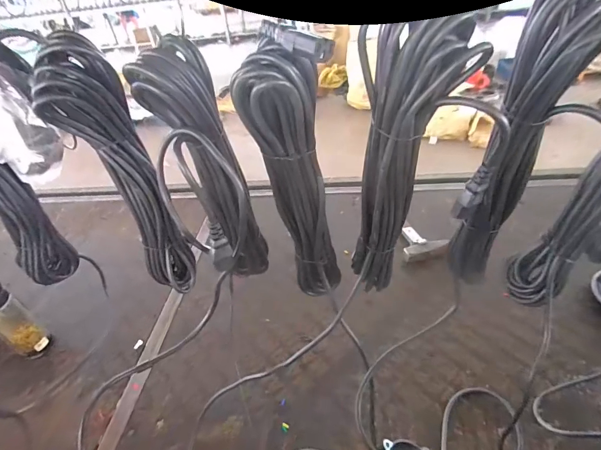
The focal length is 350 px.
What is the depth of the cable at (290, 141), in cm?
39.8
